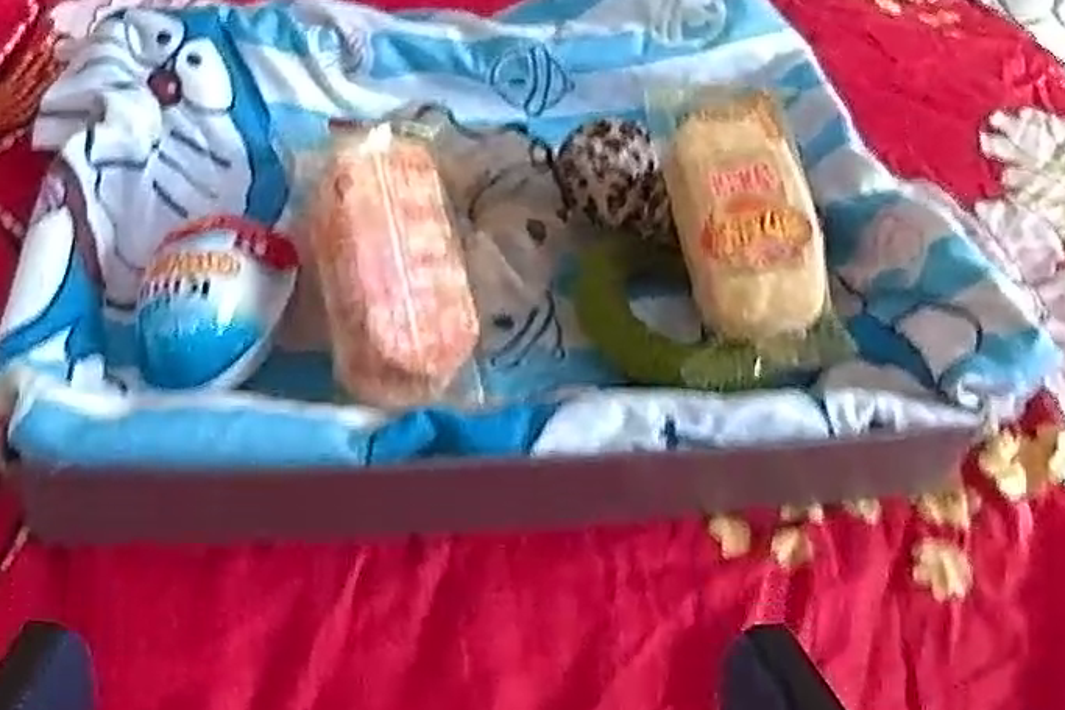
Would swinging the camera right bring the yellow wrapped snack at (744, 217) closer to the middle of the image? yes
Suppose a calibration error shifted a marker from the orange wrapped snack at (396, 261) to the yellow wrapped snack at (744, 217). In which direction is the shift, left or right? right
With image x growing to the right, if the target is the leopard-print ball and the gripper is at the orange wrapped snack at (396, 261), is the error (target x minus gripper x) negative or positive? positive
